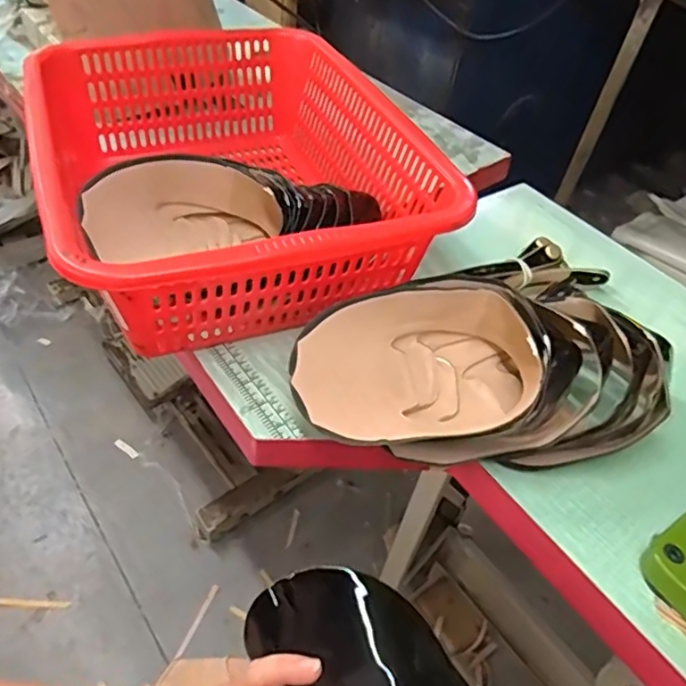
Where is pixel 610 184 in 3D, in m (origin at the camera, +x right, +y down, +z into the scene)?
(0.903, -0.539, 2.038)

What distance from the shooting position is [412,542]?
0.872 m

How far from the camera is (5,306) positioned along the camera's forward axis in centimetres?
134.5

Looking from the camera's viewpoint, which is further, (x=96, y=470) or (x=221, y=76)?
(x=96, y=470)

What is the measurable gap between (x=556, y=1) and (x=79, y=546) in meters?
1.462

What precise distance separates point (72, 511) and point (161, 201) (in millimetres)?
826

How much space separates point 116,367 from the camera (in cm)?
130.4

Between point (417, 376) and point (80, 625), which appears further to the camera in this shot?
point (80, 625)

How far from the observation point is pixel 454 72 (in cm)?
127.7

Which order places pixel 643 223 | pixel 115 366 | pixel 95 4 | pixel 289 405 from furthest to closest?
pixel 643 223 > pixel 115 366 > pixel 95 4 > pixel 289 405

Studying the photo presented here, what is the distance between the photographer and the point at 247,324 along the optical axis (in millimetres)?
506

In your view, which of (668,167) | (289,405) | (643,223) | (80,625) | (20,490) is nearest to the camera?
(289,405)

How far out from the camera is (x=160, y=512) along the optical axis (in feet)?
3.857

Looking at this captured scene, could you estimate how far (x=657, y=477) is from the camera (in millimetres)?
490

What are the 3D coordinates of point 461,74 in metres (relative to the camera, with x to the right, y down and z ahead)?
(0.257, -0.583, 1.282)

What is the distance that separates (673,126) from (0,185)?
2.005 metres

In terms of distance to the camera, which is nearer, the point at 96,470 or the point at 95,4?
the point at 95,4

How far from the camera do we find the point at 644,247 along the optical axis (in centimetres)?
138.0

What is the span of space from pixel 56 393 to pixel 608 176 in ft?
6.185

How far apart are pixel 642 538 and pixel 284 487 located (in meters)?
0.818

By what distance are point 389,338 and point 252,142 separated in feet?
1.301

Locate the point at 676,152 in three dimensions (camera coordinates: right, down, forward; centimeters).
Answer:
(110.7, -63.6, 200.7)

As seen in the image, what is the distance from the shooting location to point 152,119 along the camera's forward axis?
27.53 inches
